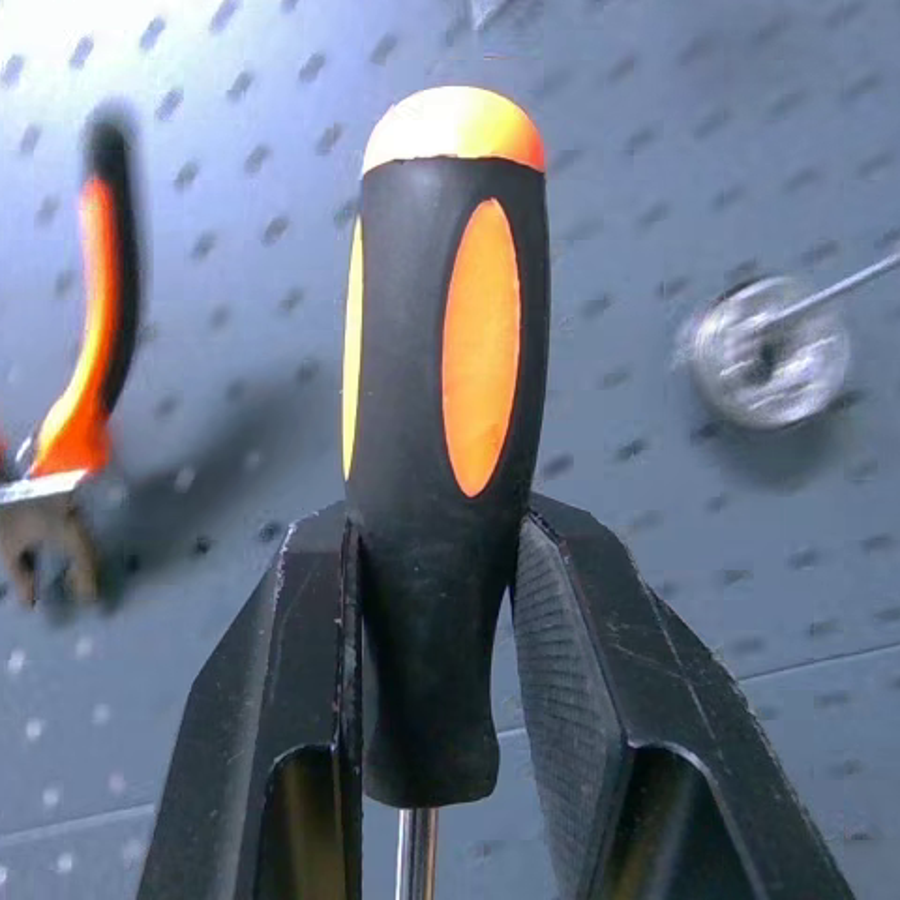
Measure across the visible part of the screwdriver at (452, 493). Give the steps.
True size ≈ 2.2 cm
Opposite edges: (347, 488), (526, 497)
Apparent size = √((526 − 347)² + (497 − 488)²) = 179 px
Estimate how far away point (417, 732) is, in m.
0.091
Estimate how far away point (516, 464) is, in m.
0.086
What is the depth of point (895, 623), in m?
0.249
